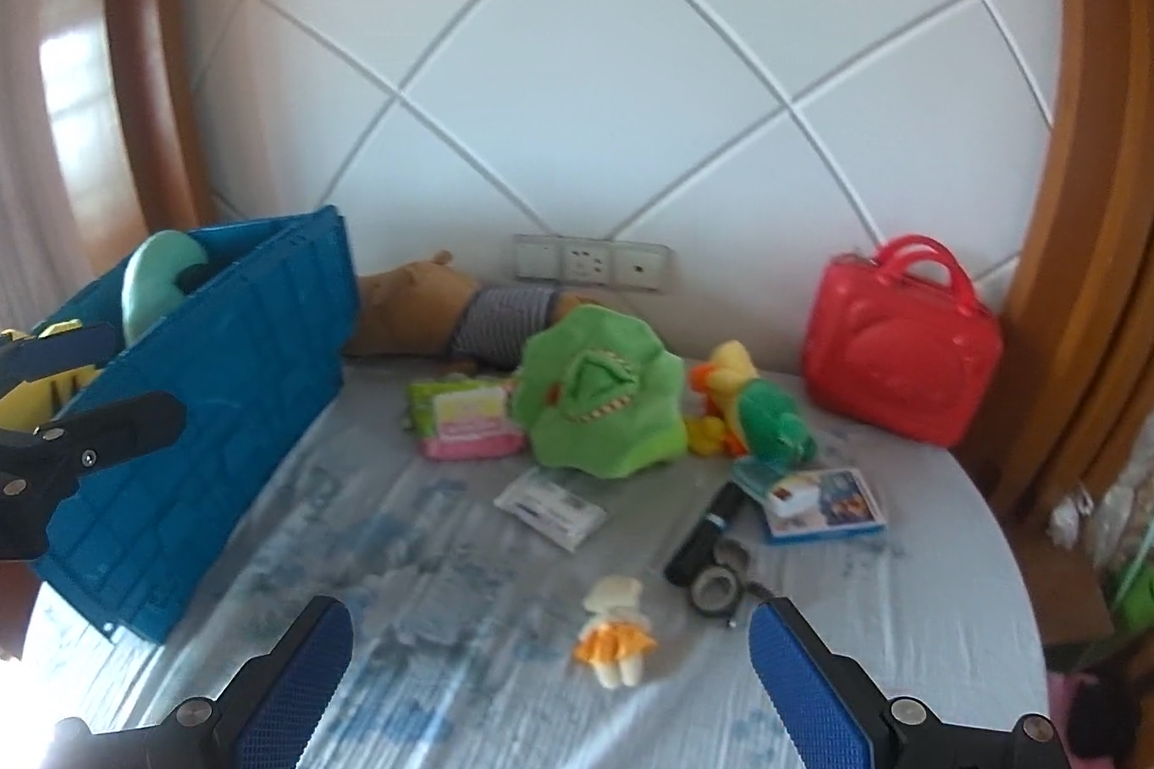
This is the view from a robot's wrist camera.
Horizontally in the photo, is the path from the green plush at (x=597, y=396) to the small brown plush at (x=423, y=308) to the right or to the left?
left
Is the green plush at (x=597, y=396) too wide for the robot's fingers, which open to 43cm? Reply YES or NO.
NO
